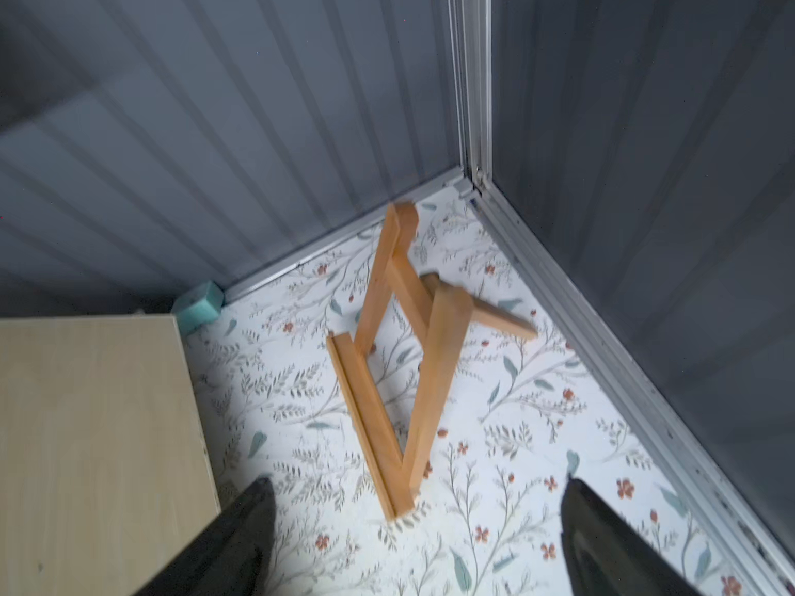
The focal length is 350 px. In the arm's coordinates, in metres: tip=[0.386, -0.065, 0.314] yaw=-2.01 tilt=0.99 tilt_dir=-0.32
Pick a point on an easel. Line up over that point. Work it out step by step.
Easel: pixel (439, 375)
Where the gripper would land: (474, 511)
Gap right in the image ≈ -0.009 m
Gap up in the image ≈ 0.070 m
Image right, in the arm's axes = (cos(yaw), sin(yaw)) = (cos(-2.01), sin(-2.01)) = (-0.425, -0.905)
Image up, in the arm's axes = (-sin(yaw), cos(yaw)) = (0.905, -0.425)
Move = gap right × image right + gap up × image up = -0.009 × (-0.425, -0.905) + 0.070 × (0.905, -0.425) = (0.067, -0.022) m
Goal = tip + move = (0.386, -0.065) + (0.067, -0.022) = (0.453, -0.087) m
Length of the move = √(0.067² + (-0.022)²) = 0.071 m
Already lined up (within 0.02 m)? 0.071 ≥ 0.02, so no
